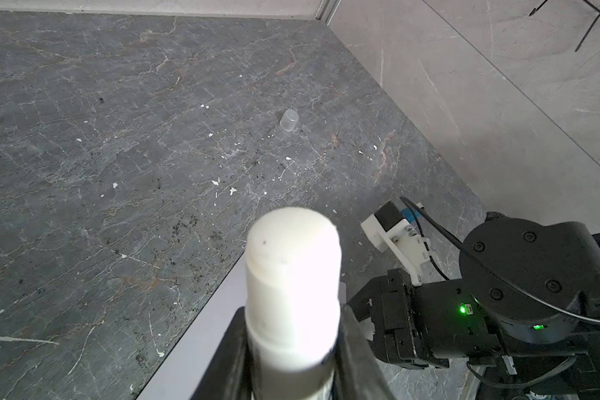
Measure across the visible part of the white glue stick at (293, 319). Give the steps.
True size: about 2.3 cm
Edge pixels: (245, 319), (338, 319)
Size in the image = 338 - 245 = 93 px
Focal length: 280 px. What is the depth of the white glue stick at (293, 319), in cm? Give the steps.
Depth = focal length * true size / size in the image = 280 * 2.3 / 93 = 6.9 cm
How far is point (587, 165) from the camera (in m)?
0.530
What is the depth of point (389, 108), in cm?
68.0
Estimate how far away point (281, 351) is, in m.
0.067
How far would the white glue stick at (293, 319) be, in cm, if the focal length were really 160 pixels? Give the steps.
Depth = focal length * true size / size in the image = 160 * 2.3 / 93 = 4.0 cm
